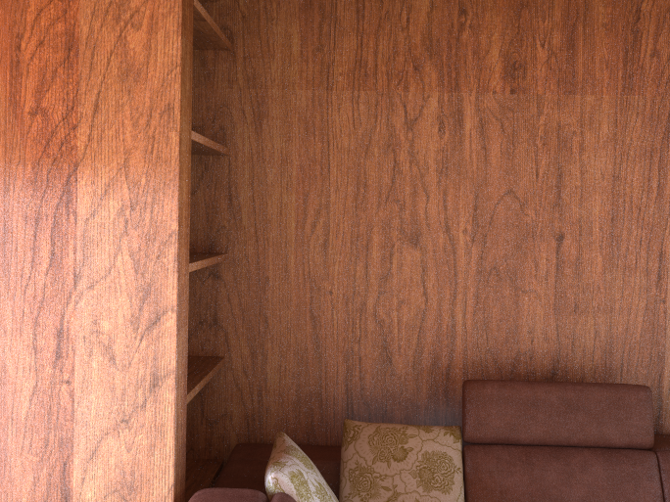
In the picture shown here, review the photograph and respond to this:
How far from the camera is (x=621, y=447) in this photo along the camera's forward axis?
2901 mm

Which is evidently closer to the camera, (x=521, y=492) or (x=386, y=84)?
(x=521, y=492)

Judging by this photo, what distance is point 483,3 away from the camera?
10.1 ft

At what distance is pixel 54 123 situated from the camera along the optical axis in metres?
2.31

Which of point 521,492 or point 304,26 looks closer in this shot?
point 521,492

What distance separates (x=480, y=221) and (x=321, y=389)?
0.84m

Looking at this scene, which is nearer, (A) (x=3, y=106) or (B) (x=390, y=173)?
(A) (x=3, y=106)

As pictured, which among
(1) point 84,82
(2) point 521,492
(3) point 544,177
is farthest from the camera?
(3) point 544,177

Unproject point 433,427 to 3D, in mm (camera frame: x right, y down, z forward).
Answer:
(330, 591, 2921)

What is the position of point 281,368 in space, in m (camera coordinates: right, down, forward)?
(-0.19, 0.43, 3.17)

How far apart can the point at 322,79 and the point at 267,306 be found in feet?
2.77

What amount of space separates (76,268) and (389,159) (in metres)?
1.25

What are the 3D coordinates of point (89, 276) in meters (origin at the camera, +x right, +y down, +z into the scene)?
(-0.66, 0.07, 2.33)

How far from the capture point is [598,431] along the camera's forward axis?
2.89 meters

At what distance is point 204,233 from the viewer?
124 inches

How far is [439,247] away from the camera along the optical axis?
313 cm

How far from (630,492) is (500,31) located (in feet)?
5.33

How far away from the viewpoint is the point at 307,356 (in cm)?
316

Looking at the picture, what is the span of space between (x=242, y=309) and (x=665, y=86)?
1.71m

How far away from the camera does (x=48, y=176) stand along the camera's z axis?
7.60 feet

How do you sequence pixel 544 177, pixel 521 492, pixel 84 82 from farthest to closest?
1. pixel 544 177
2. pixel 521 492
3. pixel 84 82

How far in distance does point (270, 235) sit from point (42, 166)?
3.31ft

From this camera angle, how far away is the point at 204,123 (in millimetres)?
3140
